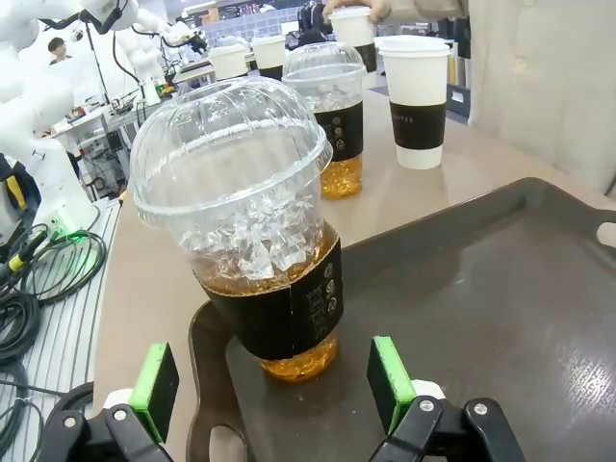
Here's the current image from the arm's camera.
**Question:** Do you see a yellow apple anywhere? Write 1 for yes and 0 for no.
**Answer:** 0

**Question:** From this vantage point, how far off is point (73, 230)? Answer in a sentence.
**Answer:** It's roughly 0.725 m from the lens.

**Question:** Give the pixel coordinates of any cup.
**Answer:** (254, 221)

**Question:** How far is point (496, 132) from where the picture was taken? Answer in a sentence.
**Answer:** It's roughly 0.545 m from the lens.

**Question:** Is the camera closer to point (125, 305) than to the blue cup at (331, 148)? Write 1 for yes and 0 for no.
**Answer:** I'd need a view that shows the blue cup, and this one doesn't.

